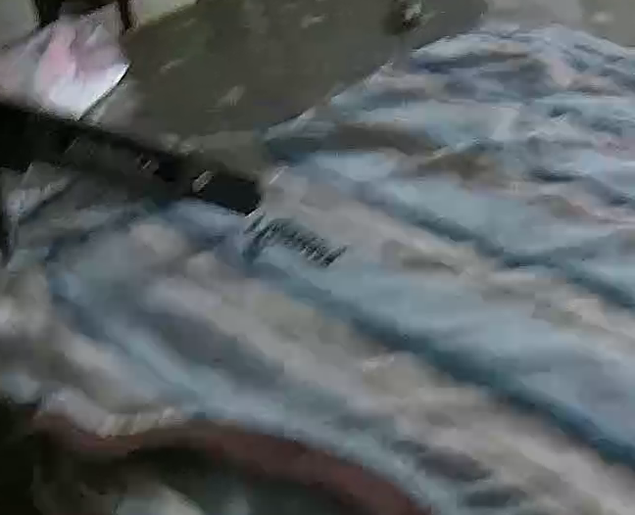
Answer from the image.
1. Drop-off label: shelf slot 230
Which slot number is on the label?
Slot 230.
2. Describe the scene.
A blurry view shows rumpled fabric with blue, beige and grey stripes spread across most of the frame. A long dark object reaches in from the left over the cloth, and a pink and white item lies near the upper left. A grey-green surface is visible at the top.
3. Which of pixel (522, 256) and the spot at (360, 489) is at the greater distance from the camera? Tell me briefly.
Farther: pixel (522, 256)
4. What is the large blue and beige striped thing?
It is a piece of striped fabric, possibly a garment or a bed covering.
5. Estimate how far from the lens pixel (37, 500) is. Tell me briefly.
Estimated at 216 millimetres.
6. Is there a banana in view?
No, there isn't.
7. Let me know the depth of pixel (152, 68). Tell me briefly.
I'd estimate 593 millimetres.
